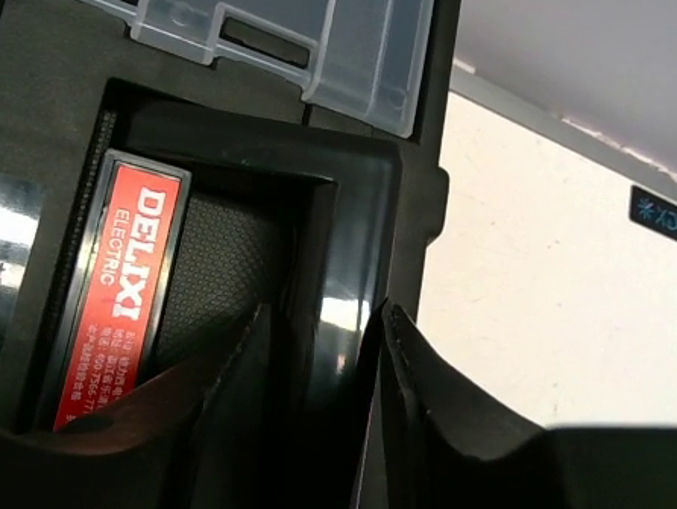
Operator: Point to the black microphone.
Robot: not in this picture
Operator: Point to a black handle, then give the depth in cm.
Robot: [322, 230], 14.0cm
Operator: How far from the camera would you say the spot at pixel [299, 175] is? Report lengths in cm.
Robot: 14.6
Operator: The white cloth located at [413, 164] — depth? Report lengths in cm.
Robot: white cloth not found
